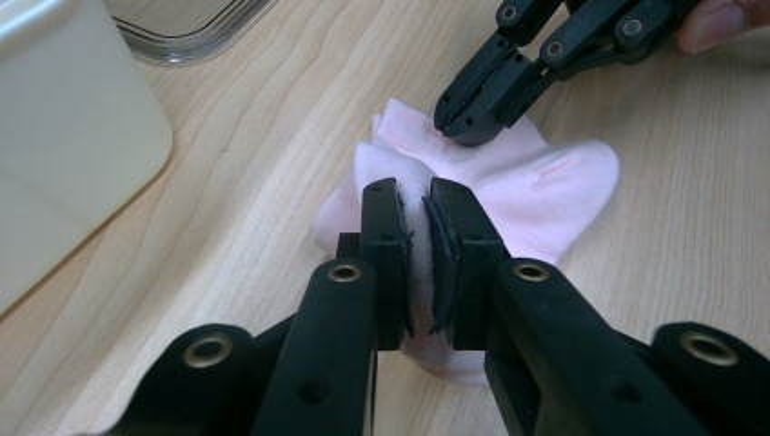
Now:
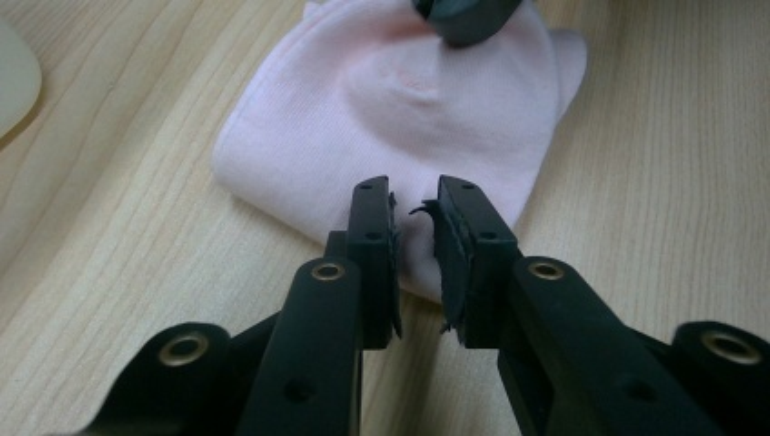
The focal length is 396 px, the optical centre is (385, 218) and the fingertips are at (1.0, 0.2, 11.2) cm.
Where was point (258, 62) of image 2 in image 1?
[342, 143]
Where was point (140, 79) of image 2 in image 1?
[246, 144]
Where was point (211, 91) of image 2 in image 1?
[303, 160]
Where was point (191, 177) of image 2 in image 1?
[286, 232]
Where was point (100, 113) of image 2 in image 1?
[214, 171]
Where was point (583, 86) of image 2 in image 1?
[616, 190]
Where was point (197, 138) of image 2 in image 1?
[290, 201]
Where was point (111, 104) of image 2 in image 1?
[223, 164]
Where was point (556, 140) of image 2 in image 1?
[587, 228]
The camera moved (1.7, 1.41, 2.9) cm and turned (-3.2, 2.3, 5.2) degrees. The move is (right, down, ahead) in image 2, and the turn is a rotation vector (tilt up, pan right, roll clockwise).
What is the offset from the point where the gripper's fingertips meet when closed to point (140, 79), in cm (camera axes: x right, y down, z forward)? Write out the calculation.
Match in image 1: (246, 144)
Lens distortion: small
Corrected for the turn = (246, 144) rotated by (3.2, -2.3, -5.2) degrees = (219, 134)
Shift in x = 219 − 140 = 79 px
Pixels from centre = 219 − 385 = -166 px
Depth = (focal length × move right − pixels from centre × move ahead) / shift = (396 × 1.7 − (-166) × 2.9) / 79 = (673.2 − (-481.4)) / 79 = 1154.6 / 79 = 14.6 cm
Right of the camera = (x − centre x) × depth / focal length = (140 − 385) × 14.6 / 396 = -9.0 cm
Down from the camera = (y − centre y) × depth / focal length = (79 − 218) × 14.6 / 396 = -5.1 cm
From the fingertips = (right, down, depth) − fingertips = (-9.0, -5.1, 14.6) − (1.0, 0.2, 11.2) = (-10.0, -5.3, 3.4) cm
Would closing now pinch that exact spot? no
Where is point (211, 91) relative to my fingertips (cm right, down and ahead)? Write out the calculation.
Match in image 1: (303, 160)
Lens distortion: small
Corrected for the turn = (303, 160) rotated by (3.2, -2.3, -5.2) degrees = (279, 145)
Shift in x = 279 − 211 = 68 px
Pixels from centre = 279 − 385 = -106 px
Depth = (focal length × move right − pixels from centre × move ahead) / shift = (396 × 1.7 − (-106) × 2.9) / 68 = (673.2 − (-307.4)) / 68 = 980.6 / 68 = 14.4 cm
Right of the camera = (x − centre x) × depth / focal length = (211 − 385) × 14.4 / 396 = -6.3 cm
Down from the camera = (y − centre y) × depth / focal length = (91 − 218) × 14.4 / 396 = -4.6 cm
From the fingertips = (right, down, depth) − fingertips = (-6.3, -4.6, 14.4) − (1.0, 0.2, 11.2) = (-7.3, -4.8, 3.2) cm
Would closing now pinch that exact spot? no
